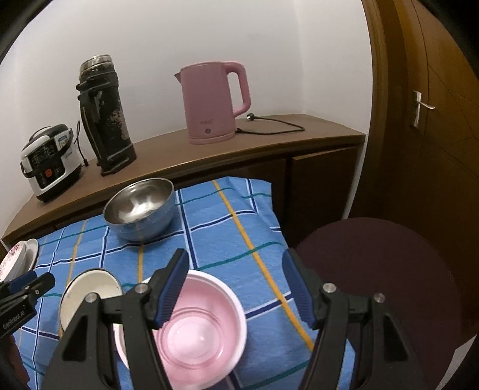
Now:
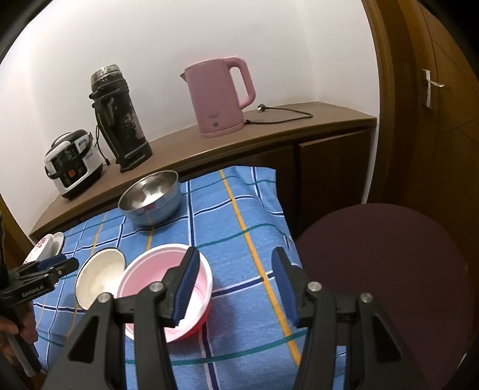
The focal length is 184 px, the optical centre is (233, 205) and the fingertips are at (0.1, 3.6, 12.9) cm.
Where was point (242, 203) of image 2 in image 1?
[245, 219]
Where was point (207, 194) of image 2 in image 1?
[203, 207]
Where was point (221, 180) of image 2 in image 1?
[216, 191]
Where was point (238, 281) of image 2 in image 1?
[254, 305]
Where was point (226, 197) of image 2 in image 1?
[225, 212]
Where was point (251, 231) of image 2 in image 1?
[260, 250]
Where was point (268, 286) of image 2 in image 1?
[287, 308]
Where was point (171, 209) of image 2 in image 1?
[165, 223]
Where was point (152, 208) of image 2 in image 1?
[144, 222]
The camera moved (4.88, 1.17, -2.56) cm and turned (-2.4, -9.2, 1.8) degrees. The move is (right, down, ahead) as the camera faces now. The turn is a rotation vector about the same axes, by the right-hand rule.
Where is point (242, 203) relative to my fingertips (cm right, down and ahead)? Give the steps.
In image 1: (245, 219)
Lens distortion: small
With the camera's turn undone = (245, 219) rotated by (2.4, 9.2, -1.8) degrees = (276, 211)
Parallax in x = 276 − 242 = 34 px
Pixels from centre = 276 − 233 = 43 px
Depth = (focal length × move right − pixels from centre × move ahead) / parallax = (184 × 4.88 − 43 × (-2.56)) / 34 = (897.92 − (-110.08)) / 34 = 1008 / 34 = 29.6 cm
Right of the camera = (x − centre x) × depth / focal length = (242 − 233) × 29.6 / 184 = 1.4 cm
Down from the camera = (y − centre y) × depth / focal length = (203 − 205) × 29.6 / 184 = -0.3 cm
Offset = (right, down, depth) − fingertips = (1.4, -0.3, 29.6) − (0.1, 3.6, 12.9) = (1.3, -3.9, 16.7) cm
Would closing now pinch that exact spot? no
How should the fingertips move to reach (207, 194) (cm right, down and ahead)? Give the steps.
In image 1: (203, 207)
Lens distortion: small
With the camera's turn undone = (203, 207) rotated by (2.4, 9.2, -1.8) degrees = (233, 200)
Parallax in x = 233 − 207 = 26 px
Pixels from centre = 233 − 233 = 0 px
Depth = (focal length × move right − pixels from centre × move ahead) / parallax = (184 × 4.88 − 0 × (-2.56)) / 26 = (897.92 − 0) / 26 = 897.92 / 26 = 34.5 cm
Right of the camera = (x − centre x) × depth / focal length = (207 − 233) × 34.5 / 184 = -4.9 cm
Down from the camera = (y − centre y) × depth / focal length = (194 − 205) × 34.5 / 184 = -2.1 cm
Offset = (right, down, depth) − fingertips = (-4.9, -2.1, 34.5) − (0.1, 3.6, 12.9) = (-5.0, -5.7, 21.6) cm
Would closing now pinch that exact spot? no
